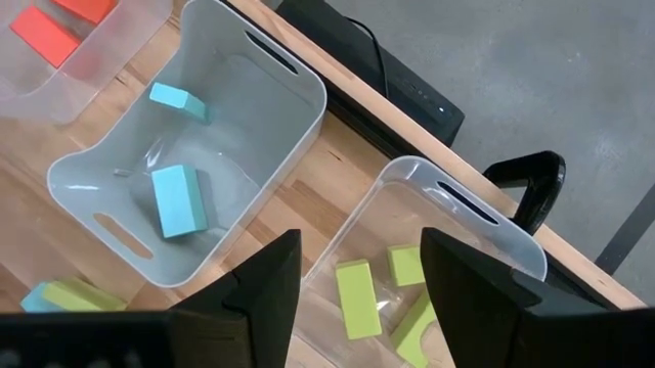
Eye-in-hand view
Looking through the camera, which side of the blue block at 180,209 does the yellow-green block at 358,302 not sit on, right or left?
a: left
b: right
a

Seen from the camera, which direction should I sweep my arm to get from the yellow-green block at 358,302 over to the blue block at 180,209: right or left?
a: right
b: left
b

